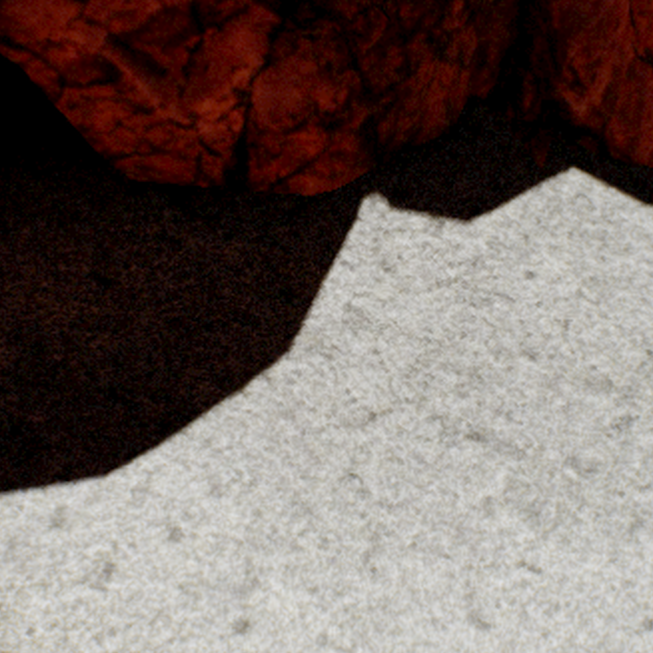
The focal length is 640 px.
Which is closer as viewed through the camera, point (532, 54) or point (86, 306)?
point (86, 306)

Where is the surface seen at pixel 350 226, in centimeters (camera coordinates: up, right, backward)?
(141, 36, -895)

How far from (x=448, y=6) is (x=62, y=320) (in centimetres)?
669

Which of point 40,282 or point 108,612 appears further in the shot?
point 40,282

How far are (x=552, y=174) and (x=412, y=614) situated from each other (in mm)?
6950

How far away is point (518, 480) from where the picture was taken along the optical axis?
8.06 metres

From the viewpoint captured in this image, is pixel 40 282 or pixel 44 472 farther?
pixel 40 282

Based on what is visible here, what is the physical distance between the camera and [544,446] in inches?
329

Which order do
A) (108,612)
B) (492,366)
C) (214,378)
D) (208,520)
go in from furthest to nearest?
1. (492,366)
2. (214,378)
3. (208,520)
4. (108,612)

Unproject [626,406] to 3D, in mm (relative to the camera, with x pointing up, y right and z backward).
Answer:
(-1150, 4351, -9005)

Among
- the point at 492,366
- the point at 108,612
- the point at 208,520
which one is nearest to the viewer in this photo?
the point at 108,612

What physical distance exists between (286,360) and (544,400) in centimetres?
357

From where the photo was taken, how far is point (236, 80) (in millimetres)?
8409

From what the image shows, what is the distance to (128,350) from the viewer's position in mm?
7995

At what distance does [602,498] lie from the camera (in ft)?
27.1

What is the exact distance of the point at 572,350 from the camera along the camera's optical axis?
9025mm

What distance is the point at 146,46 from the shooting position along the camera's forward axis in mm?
8421

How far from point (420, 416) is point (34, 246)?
17.3ft

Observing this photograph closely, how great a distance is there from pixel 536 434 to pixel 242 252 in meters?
4.61

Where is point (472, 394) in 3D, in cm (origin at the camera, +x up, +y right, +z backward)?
(-90, 196, -840)

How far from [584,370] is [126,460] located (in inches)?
245

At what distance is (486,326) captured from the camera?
884 centimetres

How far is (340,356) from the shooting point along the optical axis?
8278 mm
